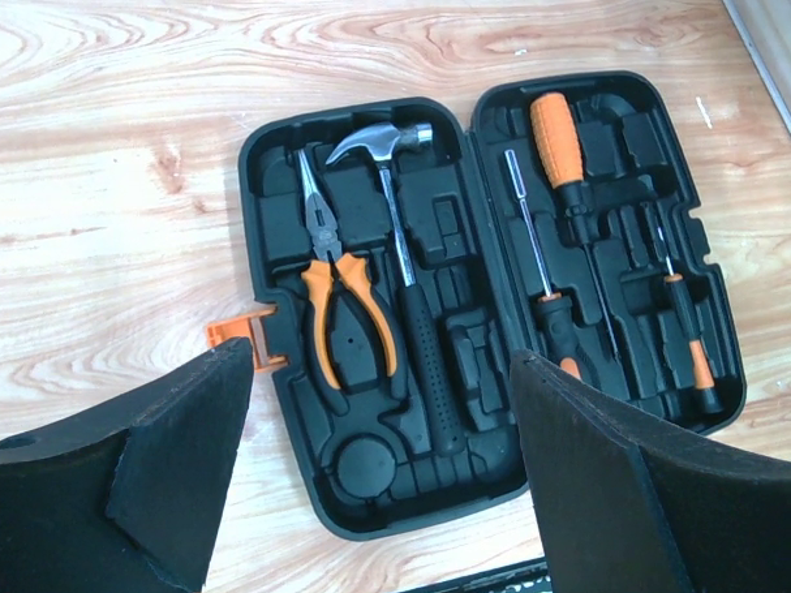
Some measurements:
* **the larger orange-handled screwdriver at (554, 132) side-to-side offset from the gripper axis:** right by 11 centimetres
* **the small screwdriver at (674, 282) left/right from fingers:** right by 20 centimetres
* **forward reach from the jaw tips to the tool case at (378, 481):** 3 centimetres
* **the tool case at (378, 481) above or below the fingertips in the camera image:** below
